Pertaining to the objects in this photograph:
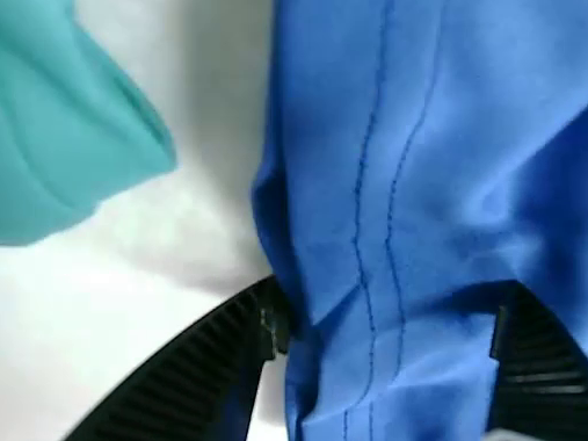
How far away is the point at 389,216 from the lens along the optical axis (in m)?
0.11

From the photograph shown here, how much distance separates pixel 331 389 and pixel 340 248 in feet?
0.13

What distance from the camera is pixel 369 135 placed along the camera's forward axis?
95 mm

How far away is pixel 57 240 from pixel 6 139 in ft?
0.09

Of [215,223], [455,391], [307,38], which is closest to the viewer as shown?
[307,38]

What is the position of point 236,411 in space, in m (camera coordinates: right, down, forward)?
(-0.011, 0.035, 0.099)

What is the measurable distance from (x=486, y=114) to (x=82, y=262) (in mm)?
89

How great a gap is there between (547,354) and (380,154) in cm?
4.8

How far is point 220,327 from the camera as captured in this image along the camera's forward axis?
108mm

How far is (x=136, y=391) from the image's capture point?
9.1 cm

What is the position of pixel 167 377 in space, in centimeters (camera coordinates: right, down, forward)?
(-2.2, 2.8, 9.5)

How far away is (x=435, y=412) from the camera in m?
0.15

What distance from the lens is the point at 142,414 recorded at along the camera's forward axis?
0.09m

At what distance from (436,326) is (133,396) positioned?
0.07 meters

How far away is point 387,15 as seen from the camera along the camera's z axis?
0.09 m

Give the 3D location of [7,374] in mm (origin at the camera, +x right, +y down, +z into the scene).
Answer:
(-73, 39, 137)

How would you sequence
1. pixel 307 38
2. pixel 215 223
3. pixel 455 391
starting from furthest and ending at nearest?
pixel 455 391 → pixel 215 223 → pixel 307 38

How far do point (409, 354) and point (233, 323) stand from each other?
44 millimetres

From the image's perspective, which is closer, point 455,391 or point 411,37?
point 411,37

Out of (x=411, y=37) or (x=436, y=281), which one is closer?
(x=411, y=37)

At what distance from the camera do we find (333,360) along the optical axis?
0.405 feet

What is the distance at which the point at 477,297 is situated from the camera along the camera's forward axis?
122 millimetres

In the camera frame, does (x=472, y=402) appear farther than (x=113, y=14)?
Yes
